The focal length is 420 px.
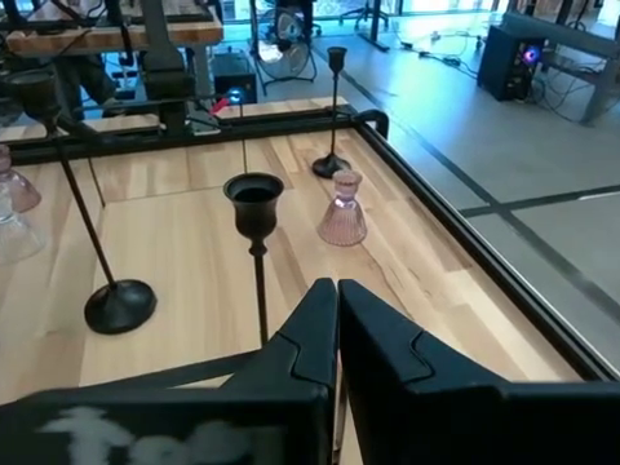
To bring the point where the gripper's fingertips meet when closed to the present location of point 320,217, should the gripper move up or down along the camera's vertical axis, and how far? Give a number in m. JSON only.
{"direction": "up", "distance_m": 0.041}

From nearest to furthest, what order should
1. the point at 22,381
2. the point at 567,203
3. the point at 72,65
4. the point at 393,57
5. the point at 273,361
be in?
the point at 273,361, the point at 22,381, the point at 72,65, the point at 567,203, the point at 393,57

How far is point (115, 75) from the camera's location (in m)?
1.768

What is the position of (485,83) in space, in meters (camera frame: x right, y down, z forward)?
(1.568, -1.337, 3.823)

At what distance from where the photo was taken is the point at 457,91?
3.890 meters

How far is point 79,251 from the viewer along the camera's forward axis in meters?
0.555

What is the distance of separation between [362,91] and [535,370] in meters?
3.758

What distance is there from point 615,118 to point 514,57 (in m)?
0.942

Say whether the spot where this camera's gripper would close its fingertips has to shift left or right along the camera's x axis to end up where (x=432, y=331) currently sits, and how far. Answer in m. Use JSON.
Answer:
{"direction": "right", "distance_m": 0.126}

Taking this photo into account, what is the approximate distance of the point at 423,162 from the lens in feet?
9.264

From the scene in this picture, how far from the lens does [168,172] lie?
73.4 centimetres

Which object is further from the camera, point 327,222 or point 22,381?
point 327,222

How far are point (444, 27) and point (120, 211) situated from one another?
5.892m

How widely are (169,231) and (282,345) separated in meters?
0.494

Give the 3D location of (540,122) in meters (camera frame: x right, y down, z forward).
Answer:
(1.820, -0.872, 3.374)

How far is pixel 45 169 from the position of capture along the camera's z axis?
2.403 ft

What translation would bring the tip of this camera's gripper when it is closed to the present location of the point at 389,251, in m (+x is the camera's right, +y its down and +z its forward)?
(0.099, 0.007, 0.467)

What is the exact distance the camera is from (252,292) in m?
0.458

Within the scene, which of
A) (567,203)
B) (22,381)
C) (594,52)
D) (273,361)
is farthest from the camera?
(594,52)

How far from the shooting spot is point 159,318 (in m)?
0.421

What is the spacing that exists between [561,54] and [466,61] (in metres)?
1.052

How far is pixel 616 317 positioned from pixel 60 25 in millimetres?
2548

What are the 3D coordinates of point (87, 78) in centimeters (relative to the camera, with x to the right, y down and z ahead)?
(-91.2, -63.1, 169.8)

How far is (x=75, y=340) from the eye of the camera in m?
0.442

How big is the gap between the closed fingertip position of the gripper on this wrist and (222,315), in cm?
34.1

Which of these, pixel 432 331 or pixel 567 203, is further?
pixel 567 203

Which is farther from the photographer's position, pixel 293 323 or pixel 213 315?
pixel 213 315
